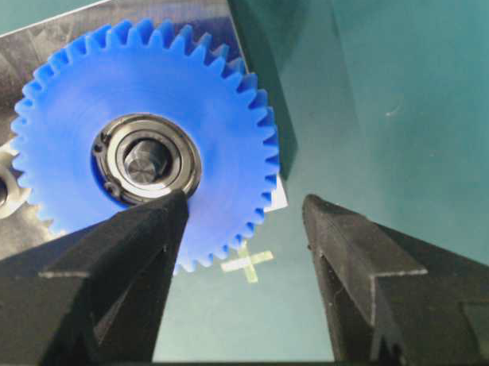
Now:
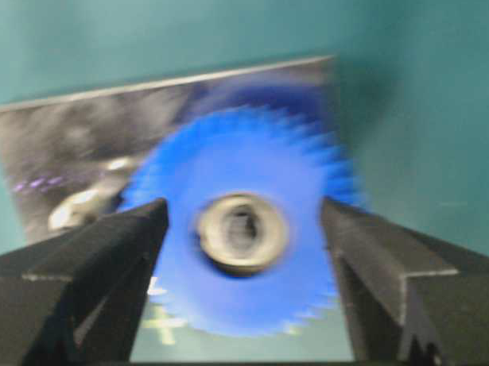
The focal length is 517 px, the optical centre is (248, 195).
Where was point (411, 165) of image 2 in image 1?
[343, 77]
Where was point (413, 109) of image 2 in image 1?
[335, 13]
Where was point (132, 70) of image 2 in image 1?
[25, 14]
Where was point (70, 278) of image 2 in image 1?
on the gripper
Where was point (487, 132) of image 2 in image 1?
[418, 27]
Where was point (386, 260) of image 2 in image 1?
on the gripper
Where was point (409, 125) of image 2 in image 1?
[333, 32]
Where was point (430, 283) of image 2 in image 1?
on the gripper
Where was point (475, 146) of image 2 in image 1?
[408, 45]
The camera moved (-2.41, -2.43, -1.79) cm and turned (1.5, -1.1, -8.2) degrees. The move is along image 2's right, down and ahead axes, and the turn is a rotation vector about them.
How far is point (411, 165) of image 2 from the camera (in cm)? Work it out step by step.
Same point in image 1: (343, 77)
Lens distortion: small
Without the rotation = (343, 77) rotated by (-1.5, 1.1, 8.2) degrees = (368, 106)
Parallax in y = 106 - 165 = -59 px
Pixels from centre = 106 - 195 = -89 px
Depth = (focal length * move down - pixels from centre * move ahead) / parallax = (517 * (-2.43) - (-89) * (-1.79)) / (-59) = (-1256.31 - 159.31) / (-59) = -1415.62 / (-59) = 24.0 cm
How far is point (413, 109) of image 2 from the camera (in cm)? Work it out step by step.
Same point in image 1: (335, 13)
Lens distortion: small
Without the rotation = (335, 13) rotated by (-1.5, 1.1, 8.2) degrees = (368, 42)
Parallax in y = 42 - 109 = -67 px
Pixels from centre = 42 - 195 = -153 px
Depth = (focal length * move down - pixels from centre * move ahead) / parallax = (517 * (-2.43) - (-153) * (-1.79)) / (-67) = (-1256.31 - 273.87) / (-67) = -1530.18 / (-67) = 22.8 cm
